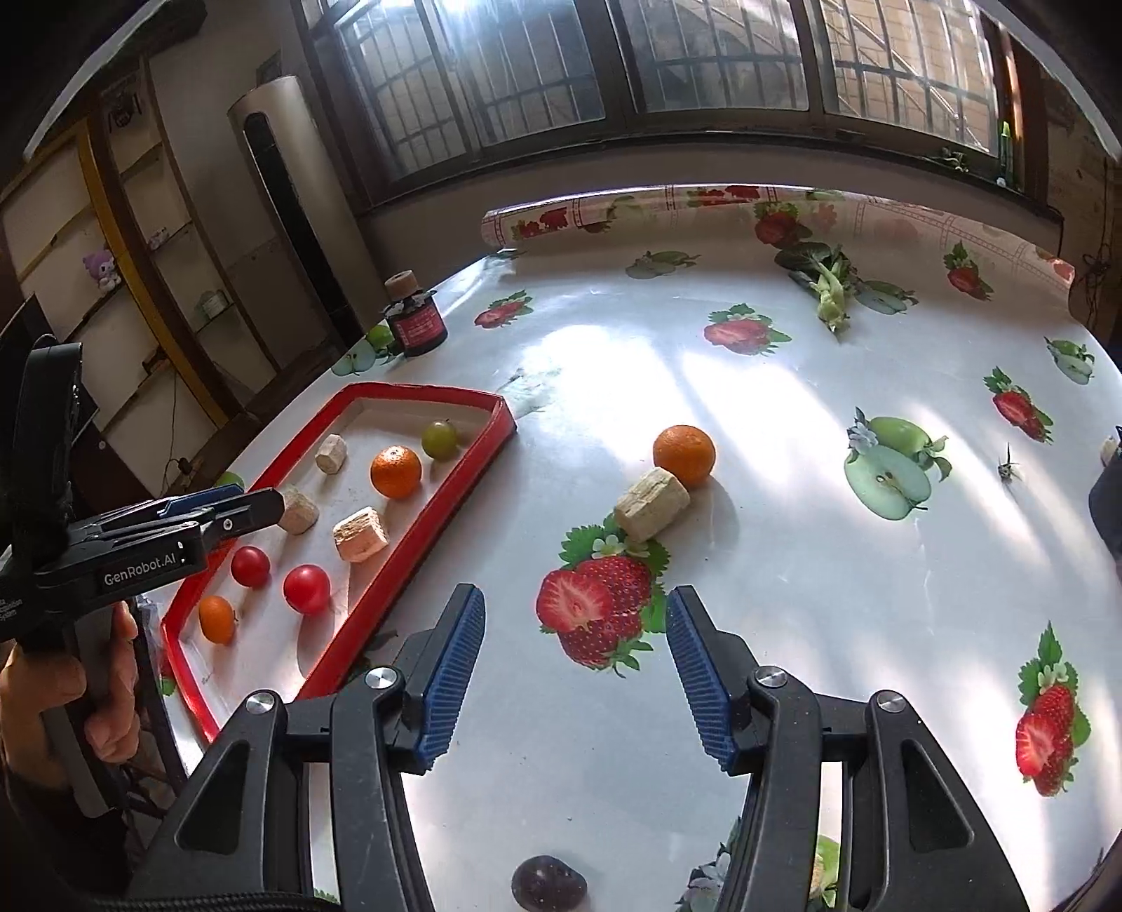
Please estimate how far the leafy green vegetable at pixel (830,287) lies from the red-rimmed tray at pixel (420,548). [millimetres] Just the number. 402
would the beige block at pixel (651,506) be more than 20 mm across yes
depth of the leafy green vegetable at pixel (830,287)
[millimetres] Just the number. 319
